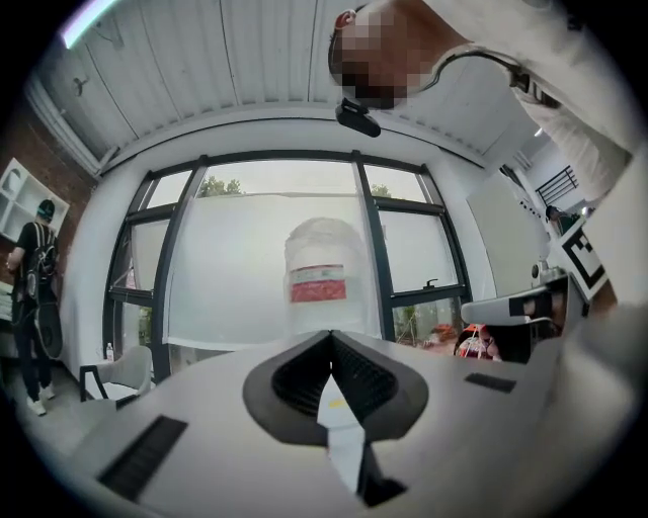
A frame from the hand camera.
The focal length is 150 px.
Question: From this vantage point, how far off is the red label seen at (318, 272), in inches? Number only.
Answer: 16.4

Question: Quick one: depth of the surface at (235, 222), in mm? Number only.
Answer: 1109

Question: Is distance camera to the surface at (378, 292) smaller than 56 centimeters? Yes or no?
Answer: no

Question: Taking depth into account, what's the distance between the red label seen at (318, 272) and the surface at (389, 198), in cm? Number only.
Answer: 118.7

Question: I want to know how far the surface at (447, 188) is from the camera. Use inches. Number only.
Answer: 51.7

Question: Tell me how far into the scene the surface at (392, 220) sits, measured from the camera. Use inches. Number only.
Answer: 49.9

